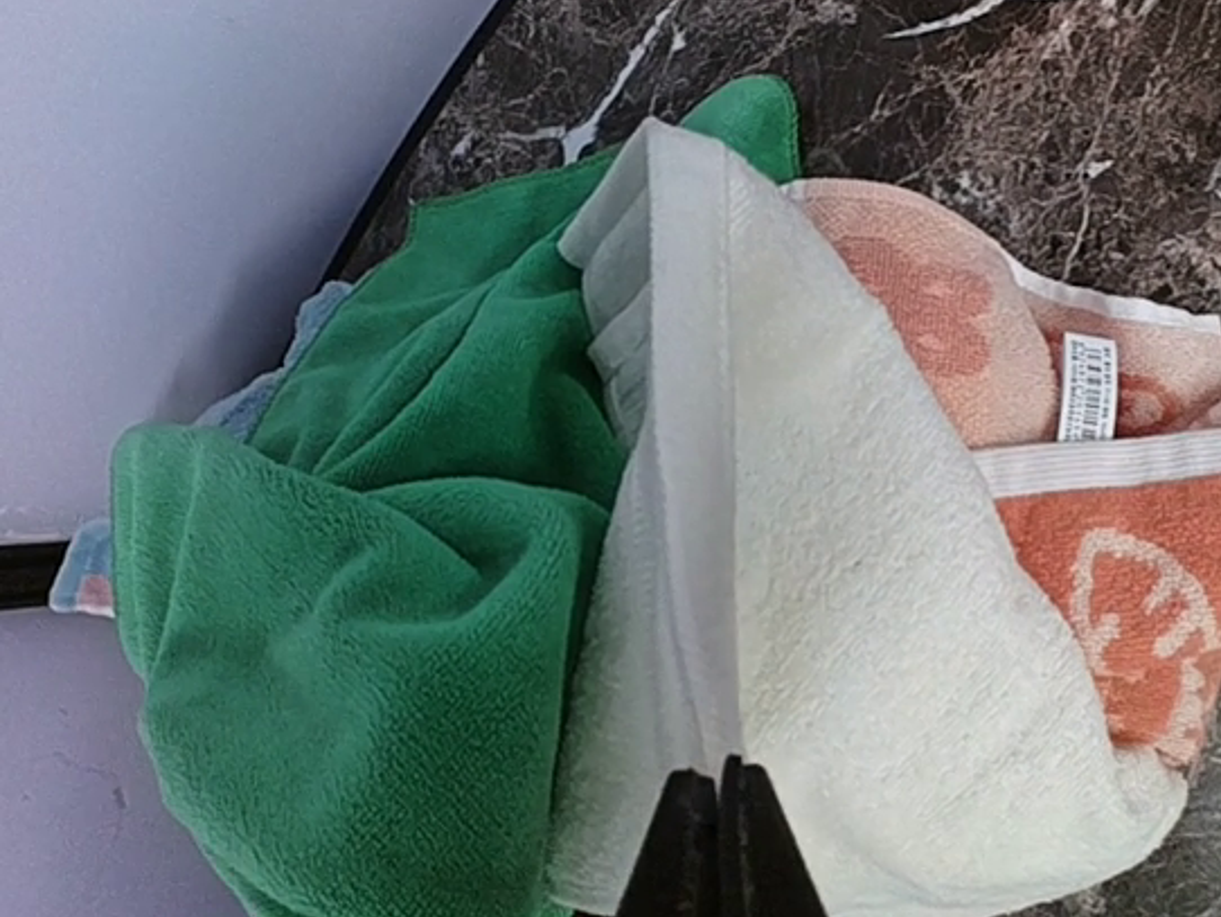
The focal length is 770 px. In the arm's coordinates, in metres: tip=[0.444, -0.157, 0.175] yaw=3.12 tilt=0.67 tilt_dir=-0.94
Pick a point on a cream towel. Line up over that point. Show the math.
Cream towel: at (814, 604)
Going straight down, the gripper lands at: (865, 666)
Offset right in the picture ≈ -0.011 m
Offset up in the picture ≈ 0.014 m
Picture right, in the arm's axes = (cos(yaw), sin(yaw)) = (cos(3.12), sin(3.12)) = (-1.000, 0.022)
Picture up, in the arm's axes = (-sin(yaw), cos(yaw)) = (-0.022, -1.000)
Move = offset right × picture right + offset up × picture up = -0.011 × (-1.000, 0.022) + 0.014 × (-0.022, -1.000) = (0.011, -0.014) m
Target = tip + move = (0.444, -0.157) + (0.011, -0.014) = (0.455, -0.171) m
Distance to move = √(0.011² + (-0.014)²) = 0.018 m
Lined up before the move (within 0.02 m)? 0.018 < 0.02, so yes
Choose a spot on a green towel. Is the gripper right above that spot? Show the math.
Green towel: at (352, 589)
Going straight down, the gripper lands at: (865, 666)
Offset right in the picture ≈ -0.082 m
Offset up in the picture ≈ 0.021 m
Picture right, in the arm's axes = (cos(yaw), sin(yaw)) = (cos(3.12), sin(3.12)) = (-1.000, 0.022)
Picture up, in the arm's axes = (-sin(yaw), cos(yaw)) = (-0.022, -1.000)
Move = offset right × picture right + offset up × picture up = -0.082 × (-1.000, 0.022) + 0.021 × (-0.022, -1.000) = (0.082, -0.023) m
Target = tip + move = (0.444, -0.157) + (0.082, -0.023) = (0.526, -0.180) m
Distance to move = √(0.082² + (-0.023)²) = 0.085 m
Lined up (within 0.02 m)? 0.085 ≥ 0.02, so no
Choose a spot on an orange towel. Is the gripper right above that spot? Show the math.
Orange towel: at (1168, 541)
Going straight down, the gripper lands at: (865, 666)
Offset right in the picture ≈ 0.069 m
Offset up in the picture ≈ 0.021 m
Picture right, in the arm's axes = (cos(yaw), sin(yaw)) = (cos(3.12), sin(3.12)) = (-1.000, 0.022)
Picture up, in the arm's axes = (-sin(yaw), cos(yaw)) = (-0.022, -1.000)
Move = offset right × picture right + offset up × picture up = 0.069 × (-1.000, 0.022) + 0.021 × (-0.022, -1.000) = (-0.069, -0.019) m
Target = tip + move = (0.444, -0.157) + (-0.069, -0.019) = (0.375, -0.176) m
Distance to move = √((-0.069)² + (-0.019)²) = 0.072 m
Lined up (within 0.02 m)? 0.072 ≥ 0.02, so no
